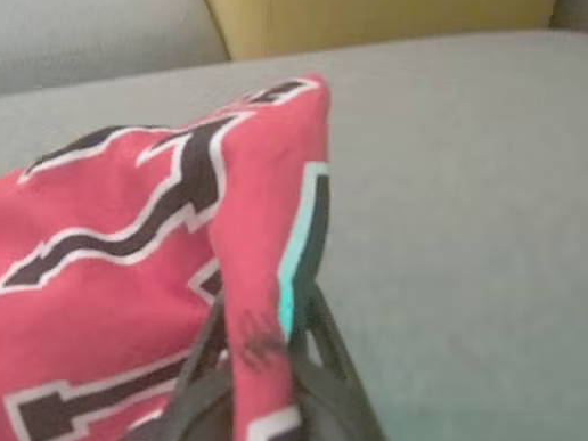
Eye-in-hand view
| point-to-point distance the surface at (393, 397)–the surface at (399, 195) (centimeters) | 10.4 |
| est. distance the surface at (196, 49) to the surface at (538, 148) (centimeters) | 38.2 |
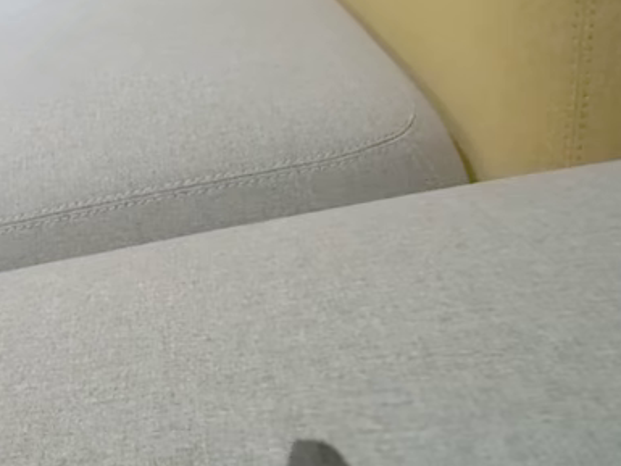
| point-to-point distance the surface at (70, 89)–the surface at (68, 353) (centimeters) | 43.5 |
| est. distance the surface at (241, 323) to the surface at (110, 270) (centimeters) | 9.6 |
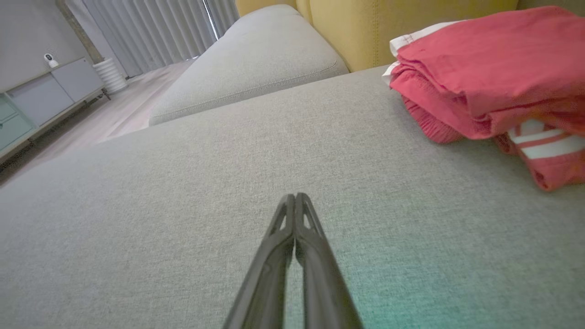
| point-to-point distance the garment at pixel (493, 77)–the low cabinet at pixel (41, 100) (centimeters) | 295.2 |
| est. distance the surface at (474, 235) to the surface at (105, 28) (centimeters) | 452.5 |
